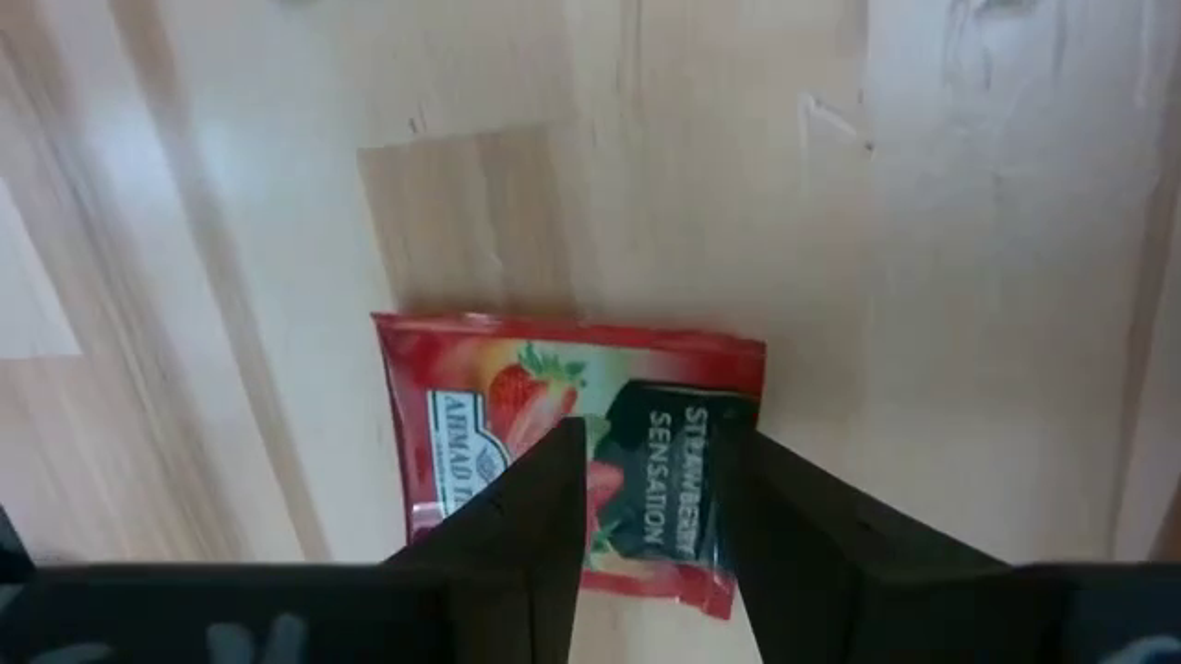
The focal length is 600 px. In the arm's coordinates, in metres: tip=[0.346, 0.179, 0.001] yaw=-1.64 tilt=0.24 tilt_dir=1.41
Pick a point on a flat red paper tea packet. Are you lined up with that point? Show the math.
Flat red paper tea packet: at (519, 403)
Going straight down, the gripper lands at: (646, 439)
Offset right in the image ≈ -0.023 m
Offset up in the image ≈ 0.005 m
Image right, in the arm's axes = (cos(yaw), sin(yaw)) = (cos(-1.64), sin(-1.64)) = (-0.069, -0.998)
Image up, in the arm's axes = (-sin(yaw), cos(yaw)) = (0.998, -0.069)
Move = offset right × image right + offset up × image up = -0.023 × (-0.069, -0.998) + 0.005 × (0.998, -0.069) = (0.007, 0.023) m
Target = tip + move = (0.346, 0.179) + (0.007, 0.023) = (0.353, 0.202) m
Length of the move = √(0.007² + 0.023²) = 0.024 m
Lined up (within 0.02 m)? 0.024 ≥ 0.02, so no
